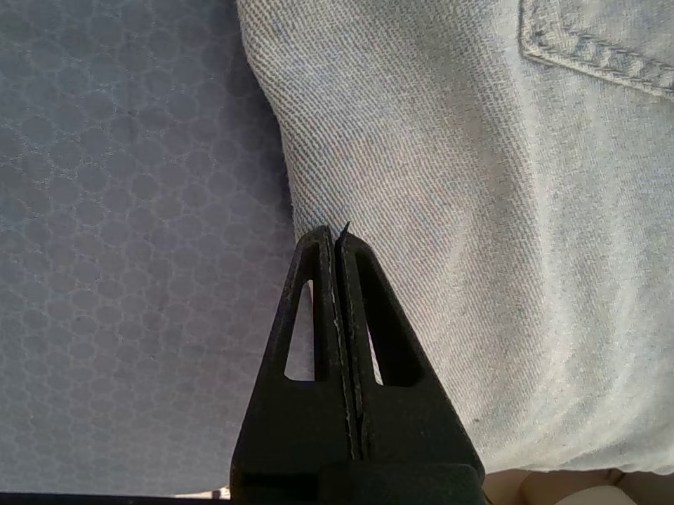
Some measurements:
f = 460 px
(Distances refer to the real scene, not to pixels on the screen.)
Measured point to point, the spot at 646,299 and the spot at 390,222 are 14 centimetres apart.
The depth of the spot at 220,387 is 16 centimetres.
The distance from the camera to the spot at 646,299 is 21 centimetres.
